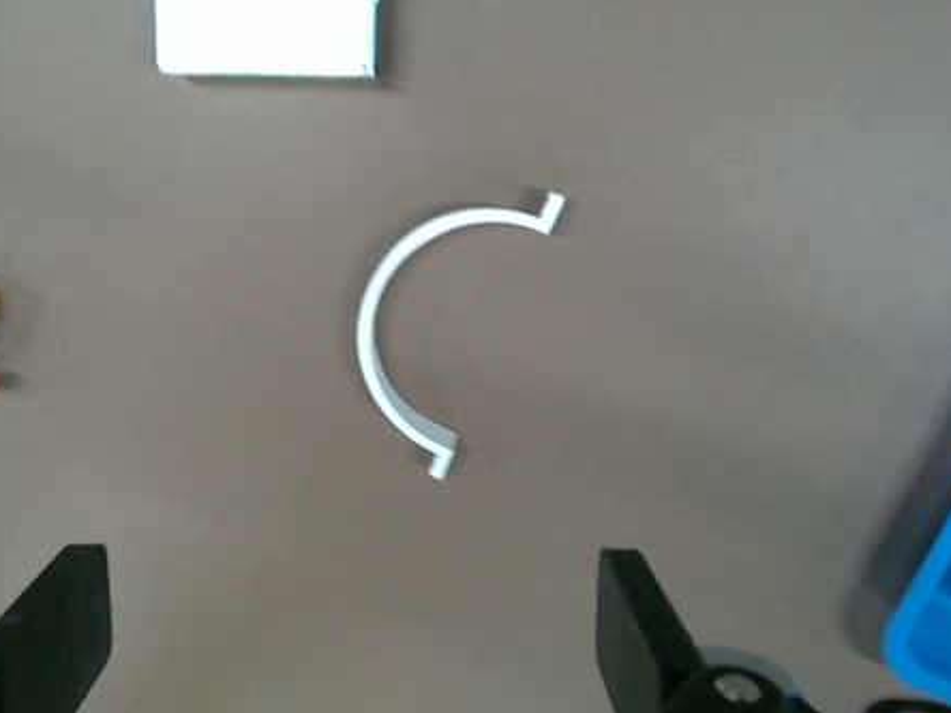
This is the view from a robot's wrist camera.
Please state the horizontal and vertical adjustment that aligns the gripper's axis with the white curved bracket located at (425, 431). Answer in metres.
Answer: right by 0.023, down by 0.071
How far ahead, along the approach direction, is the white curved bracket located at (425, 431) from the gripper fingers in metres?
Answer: 0.376
